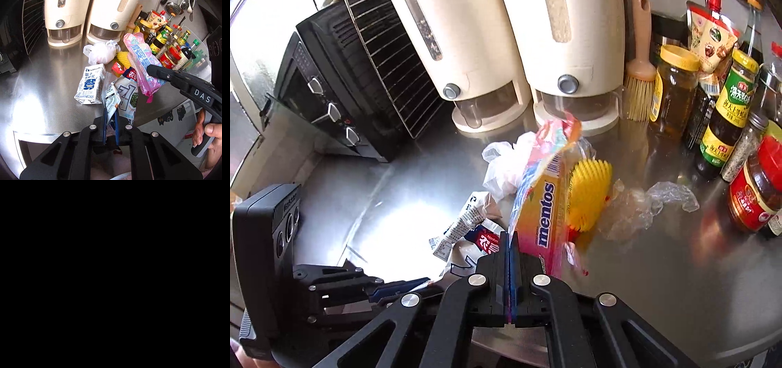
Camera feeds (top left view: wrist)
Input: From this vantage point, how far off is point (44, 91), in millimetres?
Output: It's 159 millimetres away.
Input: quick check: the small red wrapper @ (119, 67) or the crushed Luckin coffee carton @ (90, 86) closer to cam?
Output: Should be the crushed Luckin coffee carton.
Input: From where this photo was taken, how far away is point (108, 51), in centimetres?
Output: About 21.5 centimetres from the camera.
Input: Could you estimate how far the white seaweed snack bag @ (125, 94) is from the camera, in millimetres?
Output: The camera is 131 millimetres from the white seaweed snack bag @ (125, 94).
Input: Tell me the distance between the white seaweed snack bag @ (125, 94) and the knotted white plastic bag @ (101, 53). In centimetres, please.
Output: I get 13.7 centimetres.
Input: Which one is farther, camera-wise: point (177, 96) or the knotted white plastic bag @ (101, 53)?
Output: That would be point (177, 96).
